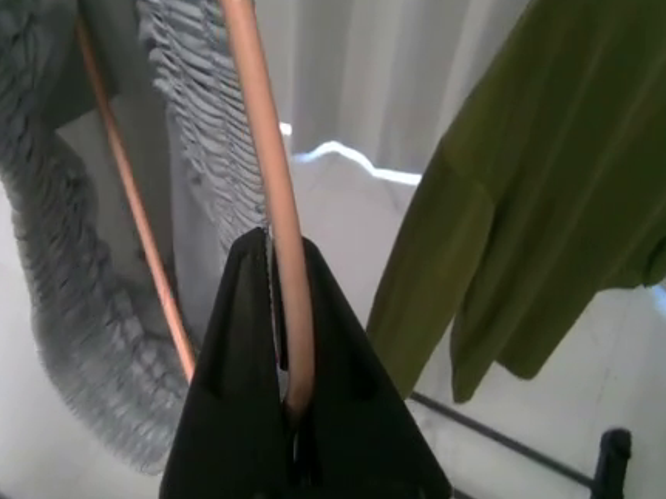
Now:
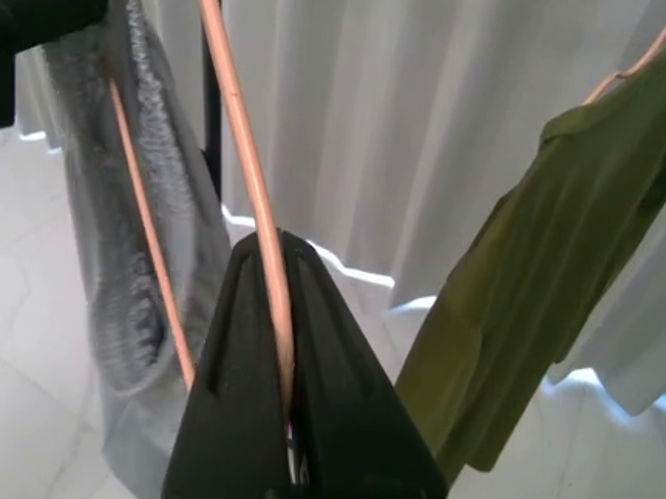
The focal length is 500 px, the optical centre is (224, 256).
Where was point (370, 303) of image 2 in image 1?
[402, 200]
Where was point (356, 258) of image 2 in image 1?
[387, 158]
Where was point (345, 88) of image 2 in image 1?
out of view
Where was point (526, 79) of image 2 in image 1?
out of view
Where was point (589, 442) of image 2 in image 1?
[637, 336]
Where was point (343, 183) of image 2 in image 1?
[374, 74]
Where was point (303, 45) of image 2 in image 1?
out of view
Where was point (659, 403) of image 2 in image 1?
out of view
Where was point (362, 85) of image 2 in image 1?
out of view
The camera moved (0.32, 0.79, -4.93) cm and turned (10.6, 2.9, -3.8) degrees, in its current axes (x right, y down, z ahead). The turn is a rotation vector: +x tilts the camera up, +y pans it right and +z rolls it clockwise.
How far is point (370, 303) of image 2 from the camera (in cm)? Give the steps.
Match in image 1: (402, 200)
Lens distortion: small
Without the rotation = (402, 200) rotated by (-10.6, -2.9, 3.8) degrees = (374, 304)
Shift in x = 374 − 370 = 4 px, too small to triangulate
Depth ≈ 145.4 cm
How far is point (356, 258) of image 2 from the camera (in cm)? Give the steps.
Match in image 1: (387, 158)
Lens distortion: small
Without the rotation = (387, 158) rotated by (-10.6, -2.9, 3.8) degrees = (360, 262)
Shift in x = 360 − 356 = 4 px, too small to triangulate
Depth ≈ 150.5 cm
